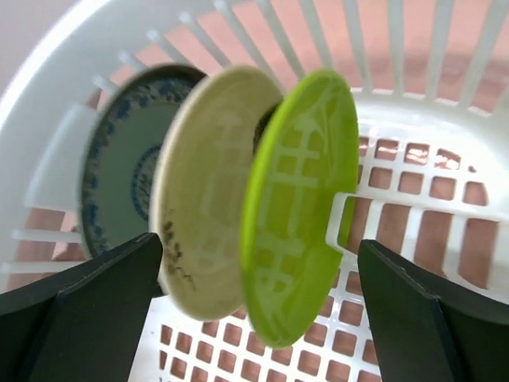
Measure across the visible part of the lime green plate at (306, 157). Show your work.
True size ≈ 13.6 cm
Opposite edges: (268, 345), (326, 70)
Apparent size = √((326 − 268)² + (345 − 70)²) = 281 px
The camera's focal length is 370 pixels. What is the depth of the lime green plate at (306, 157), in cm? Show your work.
Depth = focal length × true size / apparent size = 370 × 13.6 / 281 = 17.9 cm
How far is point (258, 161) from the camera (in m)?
0.14
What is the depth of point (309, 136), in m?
0.19
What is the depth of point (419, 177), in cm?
26.4
